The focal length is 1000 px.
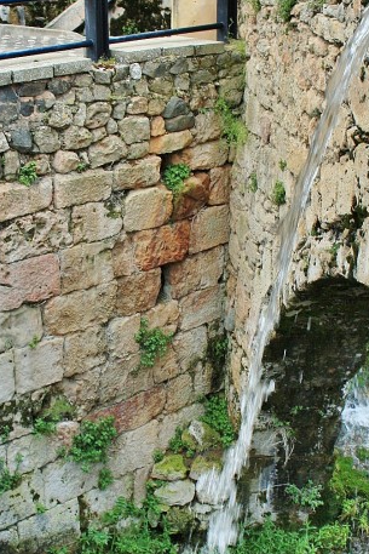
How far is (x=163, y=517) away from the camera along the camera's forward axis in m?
6.88

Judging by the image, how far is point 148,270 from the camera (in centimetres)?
653

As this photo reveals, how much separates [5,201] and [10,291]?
539mm

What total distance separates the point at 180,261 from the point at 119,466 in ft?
4.74

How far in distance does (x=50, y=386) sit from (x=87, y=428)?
44 cm

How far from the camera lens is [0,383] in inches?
232

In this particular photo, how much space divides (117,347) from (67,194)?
114 cm

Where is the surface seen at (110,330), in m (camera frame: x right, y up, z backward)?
(-0.48, -0.34, -6.40)

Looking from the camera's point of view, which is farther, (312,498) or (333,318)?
(312,498)

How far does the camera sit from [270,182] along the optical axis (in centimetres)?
615

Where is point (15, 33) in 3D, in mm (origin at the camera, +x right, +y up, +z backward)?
(-1228, 1761, -7228)

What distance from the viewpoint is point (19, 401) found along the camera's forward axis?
6.02m

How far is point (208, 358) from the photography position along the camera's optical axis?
7.19m

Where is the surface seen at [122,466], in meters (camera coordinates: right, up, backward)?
(-0.42, -1.28, -6.75)

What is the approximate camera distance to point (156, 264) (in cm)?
657

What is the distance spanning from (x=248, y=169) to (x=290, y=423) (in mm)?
1779

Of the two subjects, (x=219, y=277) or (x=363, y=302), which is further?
(x=219, y=277)

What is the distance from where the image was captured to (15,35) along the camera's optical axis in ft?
24.0

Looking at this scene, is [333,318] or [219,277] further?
[219,277]

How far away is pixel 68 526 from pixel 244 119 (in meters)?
2.91

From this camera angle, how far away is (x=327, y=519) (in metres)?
7.20
